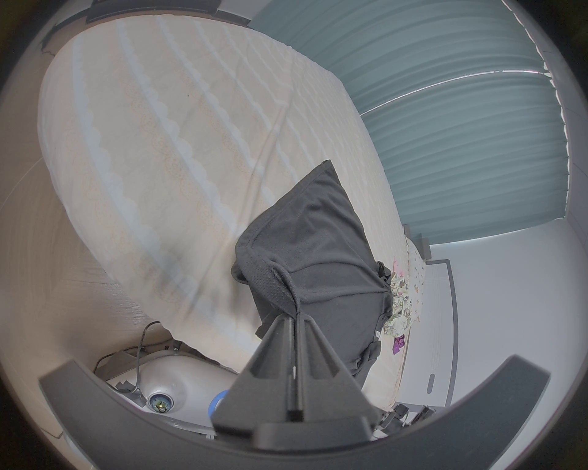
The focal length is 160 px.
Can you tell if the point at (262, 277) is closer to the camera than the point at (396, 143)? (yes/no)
yes
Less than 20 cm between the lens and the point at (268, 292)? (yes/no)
yes
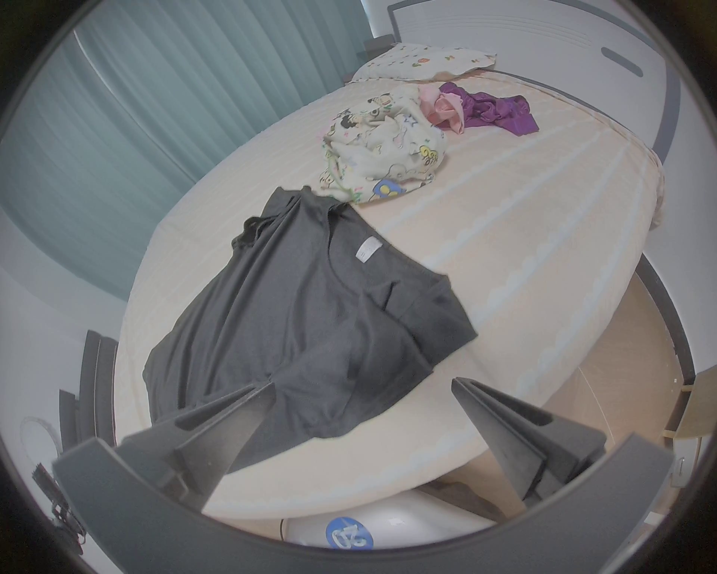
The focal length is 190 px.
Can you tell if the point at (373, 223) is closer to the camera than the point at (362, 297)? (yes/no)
no
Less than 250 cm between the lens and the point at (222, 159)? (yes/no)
yes
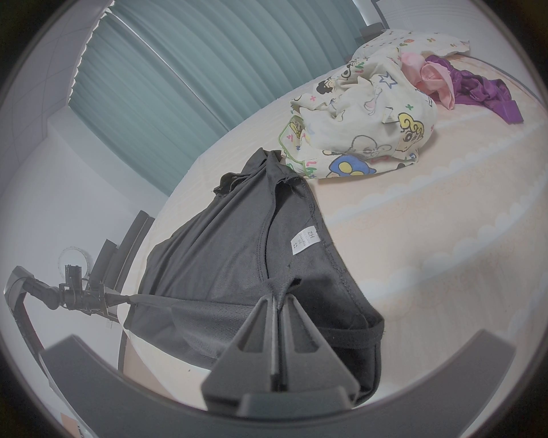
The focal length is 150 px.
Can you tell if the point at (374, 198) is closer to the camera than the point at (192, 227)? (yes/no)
yes
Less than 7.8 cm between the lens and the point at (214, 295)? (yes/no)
no
